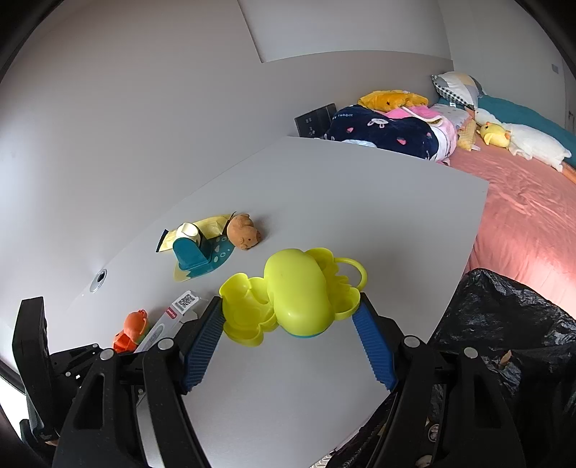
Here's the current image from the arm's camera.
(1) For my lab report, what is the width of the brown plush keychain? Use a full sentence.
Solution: From the image, the width of the brown plush keychain is estimated at 34 mm.
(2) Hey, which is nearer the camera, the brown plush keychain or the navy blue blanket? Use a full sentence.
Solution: Of the two, the brown plush keychain and the navy blue blanket, the one nearest the camera is the brown plush keychain.
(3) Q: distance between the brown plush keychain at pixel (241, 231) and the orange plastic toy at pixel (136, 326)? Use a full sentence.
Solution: The Euclidean distance from the brown plush keychain at pixel (241, 231) to the orange plastic toy at pixel (136, 326) measures 169 mm.
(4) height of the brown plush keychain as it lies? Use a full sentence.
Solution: In this pose, the height of the brown plush keychain is 30 mm.
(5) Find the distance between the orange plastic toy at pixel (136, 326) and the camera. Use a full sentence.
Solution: The orange plastic toy at pixel (136, 326) sits 190 mm from the camera.
